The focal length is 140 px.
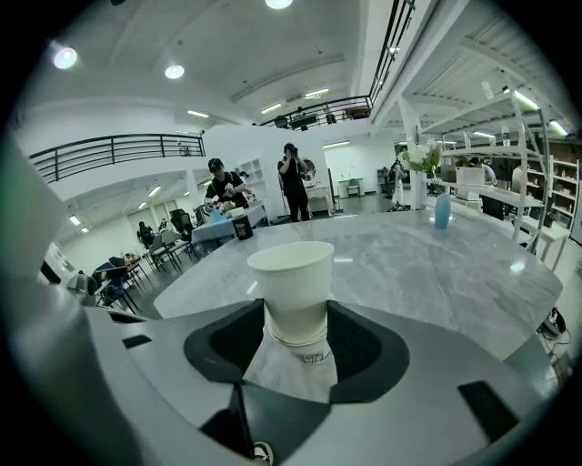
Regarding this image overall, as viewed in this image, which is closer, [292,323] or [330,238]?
[292,323]

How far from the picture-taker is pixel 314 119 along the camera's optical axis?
4.093 meters

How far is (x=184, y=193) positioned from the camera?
409.2 cm

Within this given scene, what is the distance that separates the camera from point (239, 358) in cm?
6.2

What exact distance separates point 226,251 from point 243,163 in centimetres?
388.1

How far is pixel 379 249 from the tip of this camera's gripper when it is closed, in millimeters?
336

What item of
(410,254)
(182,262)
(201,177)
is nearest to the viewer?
(410,254)

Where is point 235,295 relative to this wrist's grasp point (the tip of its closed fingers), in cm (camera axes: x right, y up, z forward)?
(-13.1, -9.0, 18.7)

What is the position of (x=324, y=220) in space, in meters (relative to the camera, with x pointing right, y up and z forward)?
(0.151, 0.071, 0.680)

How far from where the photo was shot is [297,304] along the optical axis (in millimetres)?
89

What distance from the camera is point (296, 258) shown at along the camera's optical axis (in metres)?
0.105

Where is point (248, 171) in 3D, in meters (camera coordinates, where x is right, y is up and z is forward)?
(-1.315, 1.823, 3.638)

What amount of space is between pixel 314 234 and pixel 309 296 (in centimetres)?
46.1

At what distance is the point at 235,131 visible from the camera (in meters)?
3.337

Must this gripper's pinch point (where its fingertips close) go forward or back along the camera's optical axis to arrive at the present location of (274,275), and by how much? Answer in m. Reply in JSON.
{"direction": "back", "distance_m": 0.023}

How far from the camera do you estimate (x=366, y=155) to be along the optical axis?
14.266 feet

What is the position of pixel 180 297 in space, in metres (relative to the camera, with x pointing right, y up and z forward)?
(-0.331, -0.182, 0.311)

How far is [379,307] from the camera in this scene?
0.191 meters

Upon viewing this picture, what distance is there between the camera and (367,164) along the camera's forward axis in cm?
445.4

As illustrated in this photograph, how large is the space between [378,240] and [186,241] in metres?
3.344

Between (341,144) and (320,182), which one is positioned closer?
(320,182)

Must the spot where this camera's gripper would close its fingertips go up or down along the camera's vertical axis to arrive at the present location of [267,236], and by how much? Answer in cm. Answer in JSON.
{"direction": "up", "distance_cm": 4.6}

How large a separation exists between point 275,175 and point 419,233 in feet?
12.235

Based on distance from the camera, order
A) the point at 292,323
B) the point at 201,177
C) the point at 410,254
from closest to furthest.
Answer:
the point at 292,323
the point at 410,254
the point at 201,177

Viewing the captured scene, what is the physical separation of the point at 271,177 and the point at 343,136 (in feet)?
9.445

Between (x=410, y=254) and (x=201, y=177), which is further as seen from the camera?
(x=201, y=177)

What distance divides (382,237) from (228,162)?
453.2cm
